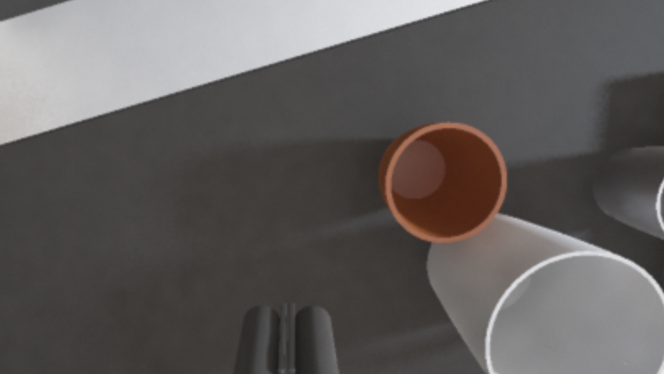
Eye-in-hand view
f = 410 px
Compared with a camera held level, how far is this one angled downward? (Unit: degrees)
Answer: 78°
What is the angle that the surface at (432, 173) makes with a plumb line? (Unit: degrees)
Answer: 90°
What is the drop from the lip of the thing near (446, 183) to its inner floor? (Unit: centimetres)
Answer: 4.8 cm
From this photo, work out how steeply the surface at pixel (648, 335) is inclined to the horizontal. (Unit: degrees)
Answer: 89°
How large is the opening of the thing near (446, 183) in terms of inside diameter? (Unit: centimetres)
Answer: 5.2 cm
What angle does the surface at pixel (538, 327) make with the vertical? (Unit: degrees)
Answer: 4°
